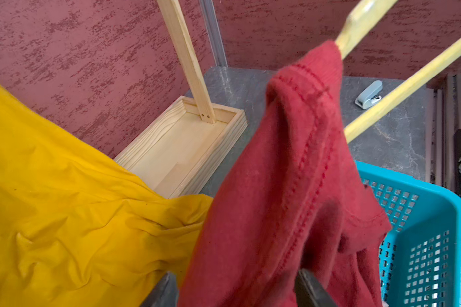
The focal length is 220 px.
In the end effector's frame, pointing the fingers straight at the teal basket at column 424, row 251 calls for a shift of 264 mm right and 168 mm down.
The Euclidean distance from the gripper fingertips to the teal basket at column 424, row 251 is 352 mm.
